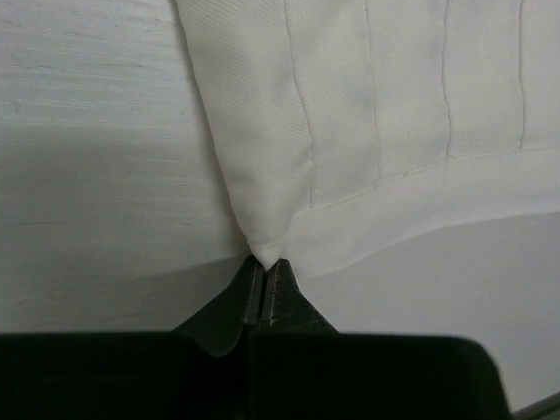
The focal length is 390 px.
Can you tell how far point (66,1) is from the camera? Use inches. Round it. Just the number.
4
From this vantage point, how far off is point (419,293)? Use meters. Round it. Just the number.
0.20
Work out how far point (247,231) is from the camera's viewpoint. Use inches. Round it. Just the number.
5
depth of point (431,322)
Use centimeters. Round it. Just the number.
21
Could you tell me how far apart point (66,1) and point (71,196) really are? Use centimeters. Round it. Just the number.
5
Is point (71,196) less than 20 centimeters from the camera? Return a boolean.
True
